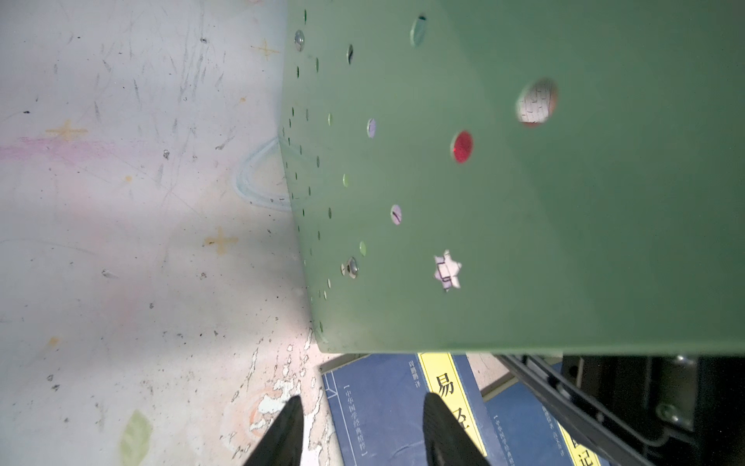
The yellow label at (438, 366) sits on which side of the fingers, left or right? Right, that's it.
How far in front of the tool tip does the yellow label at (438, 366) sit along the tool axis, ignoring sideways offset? It's 10.4cm.
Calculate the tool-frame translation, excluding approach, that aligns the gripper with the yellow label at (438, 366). Shift 7.0cm right and 9.9cm down.
